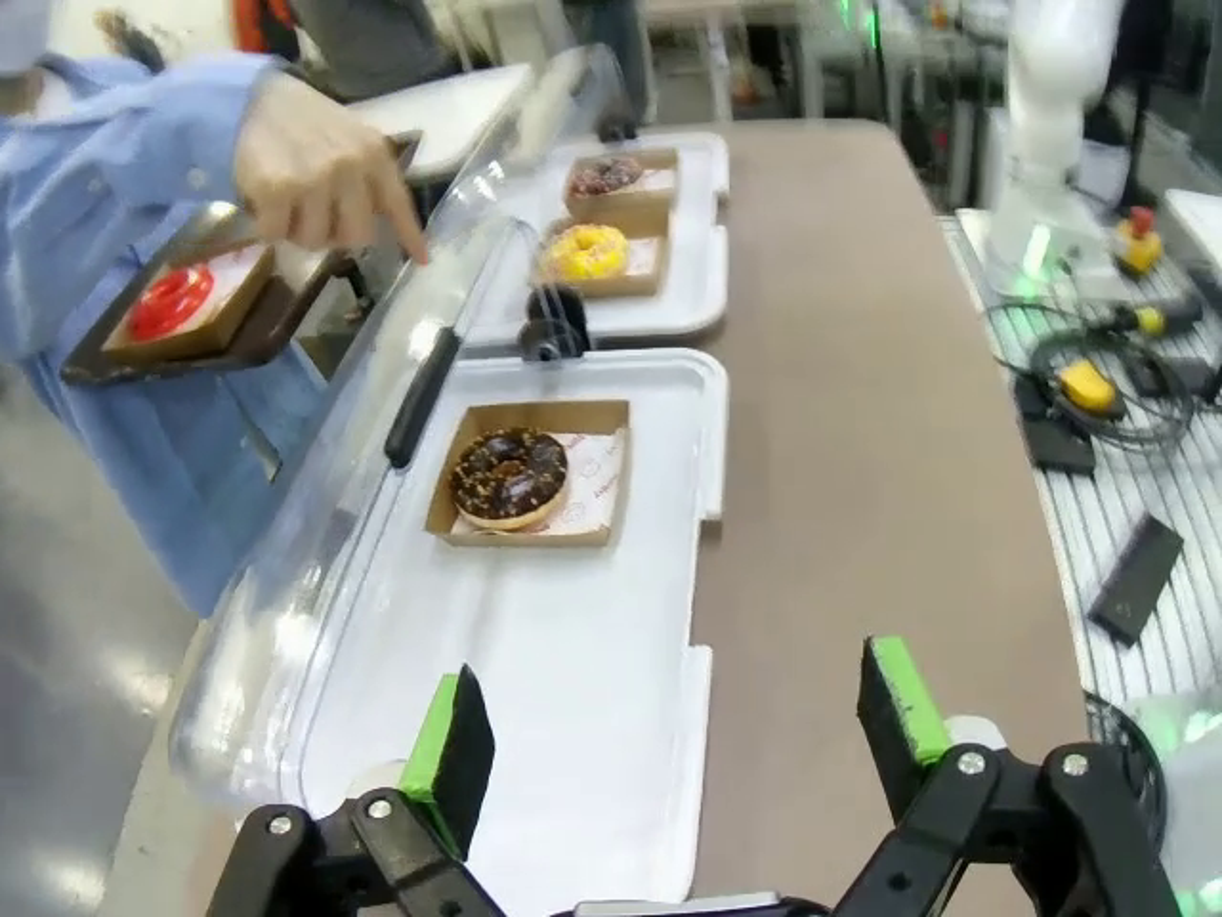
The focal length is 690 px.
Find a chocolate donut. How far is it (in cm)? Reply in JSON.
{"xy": [506, 478], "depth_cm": 51.5}
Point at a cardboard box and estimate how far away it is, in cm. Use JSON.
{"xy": [596, 491], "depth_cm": 52.7}
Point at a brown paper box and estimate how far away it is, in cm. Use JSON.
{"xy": [600, 419], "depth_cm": 56.1}
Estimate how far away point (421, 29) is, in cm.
143.3
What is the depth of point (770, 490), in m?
0.51
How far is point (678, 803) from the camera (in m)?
0.36
